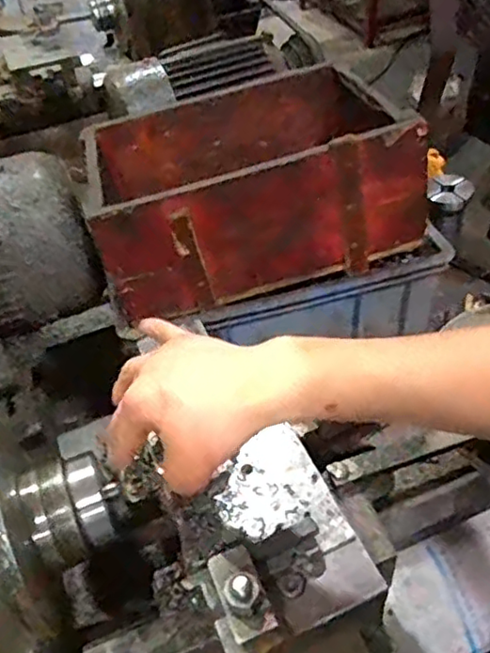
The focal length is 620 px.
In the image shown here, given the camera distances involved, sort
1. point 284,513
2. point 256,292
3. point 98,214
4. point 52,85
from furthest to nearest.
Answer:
1. point 52,85
2. point 256,292
3. point 98,214
4. point 284,513

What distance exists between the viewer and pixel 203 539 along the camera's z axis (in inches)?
17.70

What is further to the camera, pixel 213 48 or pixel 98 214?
pixel 213 48

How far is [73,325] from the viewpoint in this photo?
891 mm

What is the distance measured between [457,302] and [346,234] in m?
0.303

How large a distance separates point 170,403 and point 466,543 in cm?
37.3

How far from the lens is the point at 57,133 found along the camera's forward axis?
1.487 meters

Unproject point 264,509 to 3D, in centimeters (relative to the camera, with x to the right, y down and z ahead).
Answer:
(1.4, 13.5, 45.8)

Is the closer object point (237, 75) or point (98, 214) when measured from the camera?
point (98, 214)

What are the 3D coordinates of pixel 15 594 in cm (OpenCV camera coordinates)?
(-13.5, 15.7, 36.3)

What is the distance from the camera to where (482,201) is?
89.37 inches

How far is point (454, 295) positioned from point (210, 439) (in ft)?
2.107

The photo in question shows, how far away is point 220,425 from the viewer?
0.354m

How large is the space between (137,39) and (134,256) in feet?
2.486

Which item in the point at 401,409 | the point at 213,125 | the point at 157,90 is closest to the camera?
the point at 401,409

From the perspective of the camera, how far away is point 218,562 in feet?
1.282

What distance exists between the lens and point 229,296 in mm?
689

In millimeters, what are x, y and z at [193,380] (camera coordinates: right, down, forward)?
(-30, 31, 363)

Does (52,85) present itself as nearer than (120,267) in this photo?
No

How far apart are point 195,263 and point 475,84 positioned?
2146 mm

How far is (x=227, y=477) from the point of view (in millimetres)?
477

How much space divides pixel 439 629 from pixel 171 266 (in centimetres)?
42.9

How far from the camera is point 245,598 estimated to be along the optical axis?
0.359m
